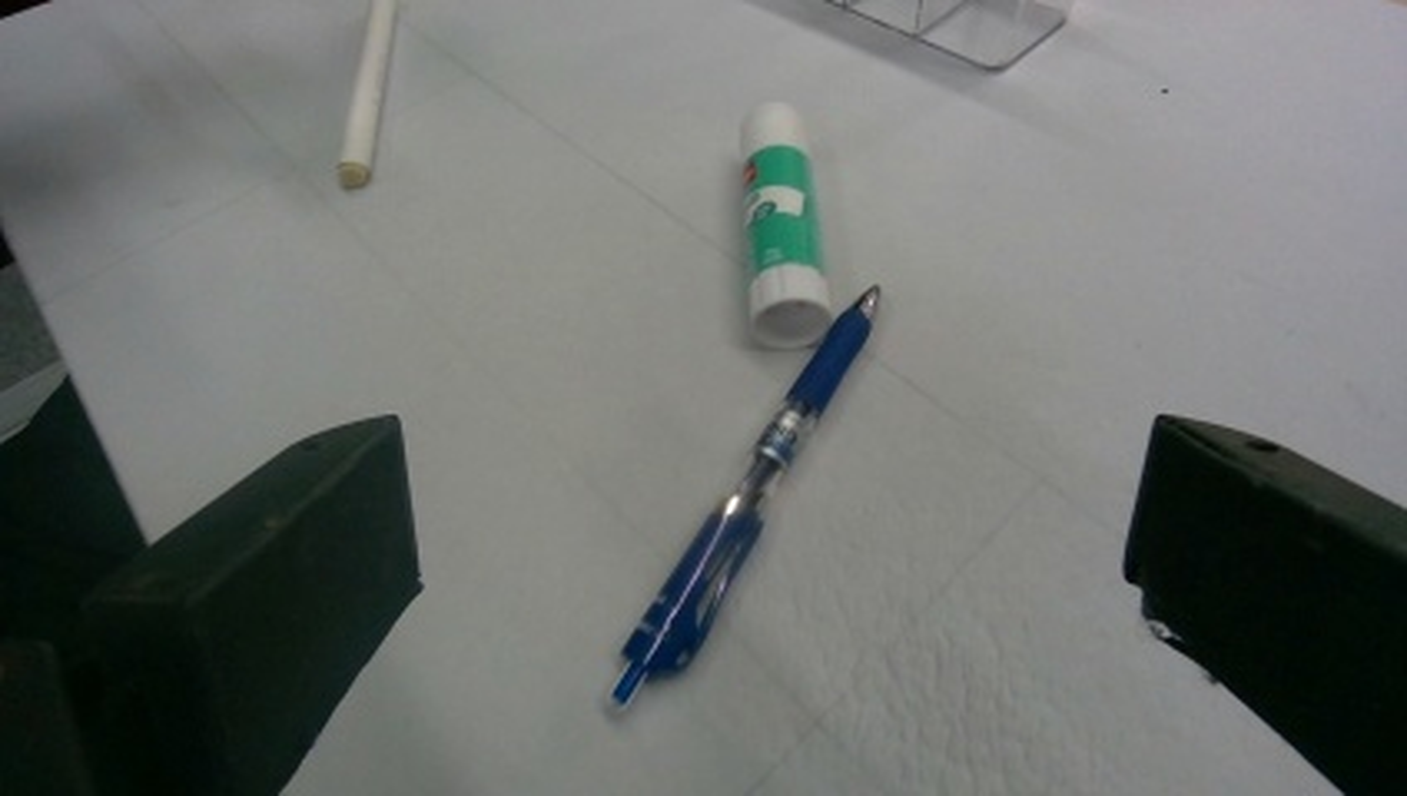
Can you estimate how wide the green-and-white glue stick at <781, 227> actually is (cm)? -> about 2.4 cm
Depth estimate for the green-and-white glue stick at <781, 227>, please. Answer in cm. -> about 23.1 cm
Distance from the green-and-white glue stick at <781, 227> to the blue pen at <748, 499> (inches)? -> about 3.5 in
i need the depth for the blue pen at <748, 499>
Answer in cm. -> about 19.7 cm
